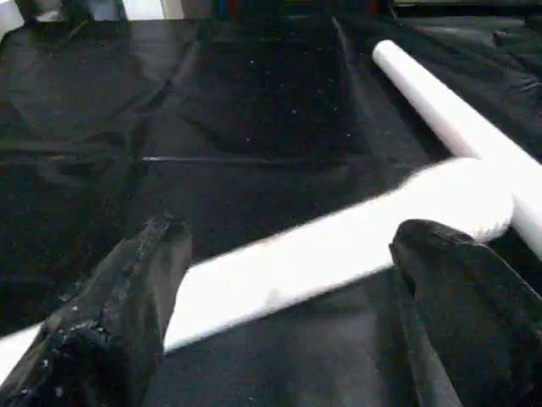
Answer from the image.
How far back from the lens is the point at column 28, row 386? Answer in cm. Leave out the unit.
5.0
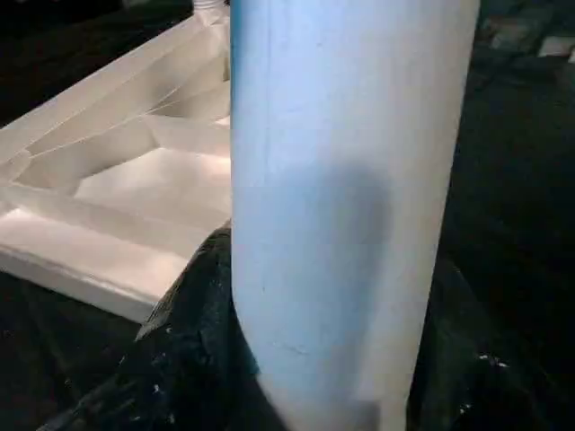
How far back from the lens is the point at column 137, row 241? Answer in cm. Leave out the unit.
22.7
